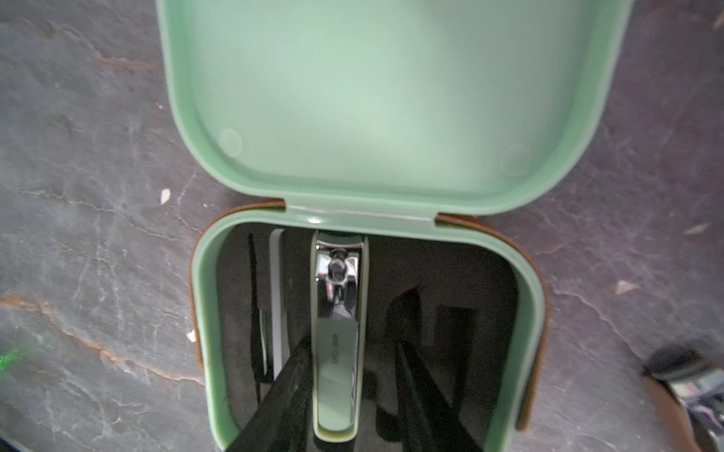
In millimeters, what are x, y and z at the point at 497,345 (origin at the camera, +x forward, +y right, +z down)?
(84, 47, 39)

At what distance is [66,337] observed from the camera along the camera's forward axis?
12.7cm

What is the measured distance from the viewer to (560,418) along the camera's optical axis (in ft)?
0.33

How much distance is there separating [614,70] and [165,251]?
0.17m

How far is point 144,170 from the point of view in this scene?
99 mm

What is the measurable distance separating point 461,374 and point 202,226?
0.360 feet

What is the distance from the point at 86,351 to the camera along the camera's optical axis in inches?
5.02

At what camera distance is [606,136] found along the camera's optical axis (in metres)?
0.07

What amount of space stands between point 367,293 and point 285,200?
0.130 ft

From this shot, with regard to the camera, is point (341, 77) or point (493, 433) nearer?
point (341, 77)

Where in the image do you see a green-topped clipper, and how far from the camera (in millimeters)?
(339, 313), 83 millimeters

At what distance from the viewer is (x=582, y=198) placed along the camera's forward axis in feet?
0.26

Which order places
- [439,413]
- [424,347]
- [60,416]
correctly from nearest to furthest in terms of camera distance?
[439,413], [424,347], [60,416]

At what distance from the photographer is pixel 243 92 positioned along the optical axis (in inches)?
2.89

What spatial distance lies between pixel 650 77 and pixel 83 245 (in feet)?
0.69

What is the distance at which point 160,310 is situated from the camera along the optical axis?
11.4cm

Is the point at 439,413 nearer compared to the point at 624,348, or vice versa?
the point at 439,413

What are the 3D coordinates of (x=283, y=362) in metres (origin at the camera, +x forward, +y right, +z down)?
(0.097, -0.028, 0.051)
